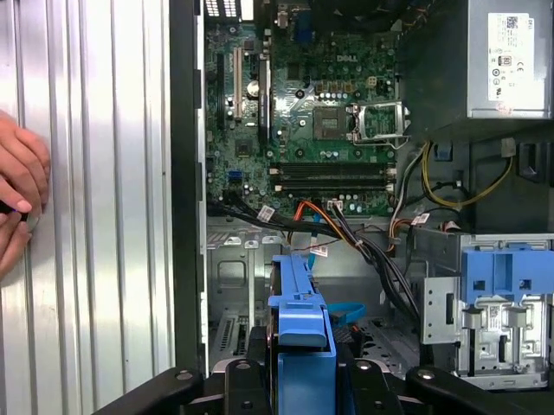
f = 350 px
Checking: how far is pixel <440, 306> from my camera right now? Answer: It's roughly 0.305 m from the lens.
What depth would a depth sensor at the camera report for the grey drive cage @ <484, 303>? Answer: It's roughly 0.306 m from the lens.
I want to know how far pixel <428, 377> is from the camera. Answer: It's about 0.106 m away.
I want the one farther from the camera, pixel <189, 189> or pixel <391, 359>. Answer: I think pixel <391, 359>.
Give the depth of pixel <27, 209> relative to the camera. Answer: Around 0.389 m.
